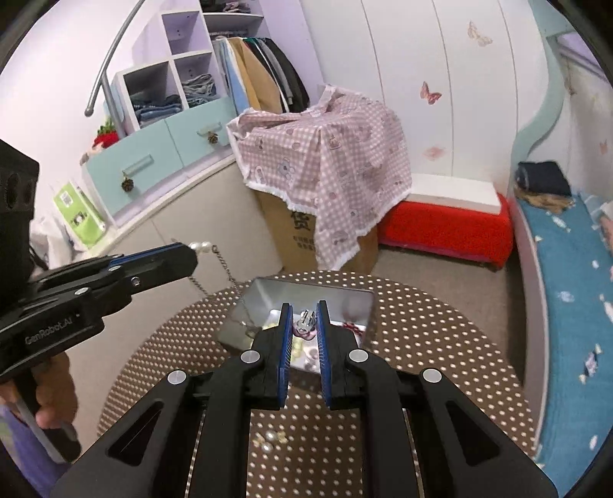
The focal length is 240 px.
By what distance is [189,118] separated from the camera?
816mm

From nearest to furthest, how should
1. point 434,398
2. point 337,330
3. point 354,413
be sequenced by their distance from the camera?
point 434,398 → point 337,330 → point 354,413

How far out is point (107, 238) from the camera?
661mm

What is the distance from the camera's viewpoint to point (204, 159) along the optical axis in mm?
944

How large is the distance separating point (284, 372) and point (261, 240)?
115.4cm

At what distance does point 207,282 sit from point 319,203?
58.3cm

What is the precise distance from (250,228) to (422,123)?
44.40 inches

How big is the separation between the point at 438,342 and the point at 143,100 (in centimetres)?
132.2

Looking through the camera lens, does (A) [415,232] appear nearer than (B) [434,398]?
No

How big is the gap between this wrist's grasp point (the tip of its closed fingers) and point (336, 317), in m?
0.16

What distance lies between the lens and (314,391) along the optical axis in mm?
218

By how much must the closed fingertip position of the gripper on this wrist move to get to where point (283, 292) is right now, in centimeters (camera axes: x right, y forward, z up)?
(-2.3, 14.9, -0.8)

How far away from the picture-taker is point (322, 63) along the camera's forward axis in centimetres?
109.3

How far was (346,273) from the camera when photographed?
0.34 m

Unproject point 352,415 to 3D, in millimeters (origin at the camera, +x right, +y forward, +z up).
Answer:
(50, 189, -157)

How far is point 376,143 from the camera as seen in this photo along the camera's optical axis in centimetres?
94.6

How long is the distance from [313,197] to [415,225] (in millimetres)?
653

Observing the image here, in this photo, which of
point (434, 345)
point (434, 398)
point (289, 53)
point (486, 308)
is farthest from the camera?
point (289, 53)

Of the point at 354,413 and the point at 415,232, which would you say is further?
the point at 415,232

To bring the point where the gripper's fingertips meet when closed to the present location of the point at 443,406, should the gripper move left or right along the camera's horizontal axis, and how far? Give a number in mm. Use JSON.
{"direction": "right", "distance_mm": 40}

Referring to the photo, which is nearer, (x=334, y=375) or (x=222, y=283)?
(x=334, y=375)

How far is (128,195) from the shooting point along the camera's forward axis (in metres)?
0.70

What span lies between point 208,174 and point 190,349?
788mm

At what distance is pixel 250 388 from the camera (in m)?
0.07

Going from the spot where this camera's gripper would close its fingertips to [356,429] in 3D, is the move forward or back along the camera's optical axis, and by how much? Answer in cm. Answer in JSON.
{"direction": "forward", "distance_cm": 4.8}

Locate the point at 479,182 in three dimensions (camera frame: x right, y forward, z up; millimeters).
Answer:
(1036, 1053, 422)

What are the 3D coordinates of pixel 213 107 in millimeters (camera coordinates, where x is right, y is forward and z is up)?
(-410, 892, 685)
